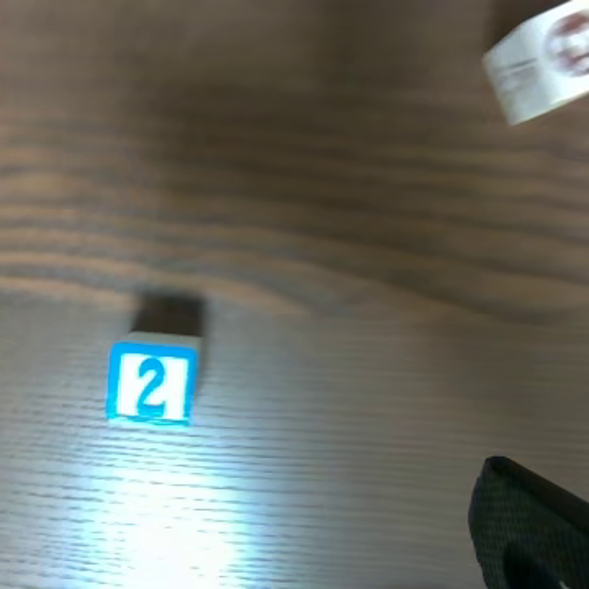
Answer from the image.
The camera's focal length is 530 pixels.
Please report the distance between the fingertips and the block located at (151, 382). Give it in centimeters.
9.6
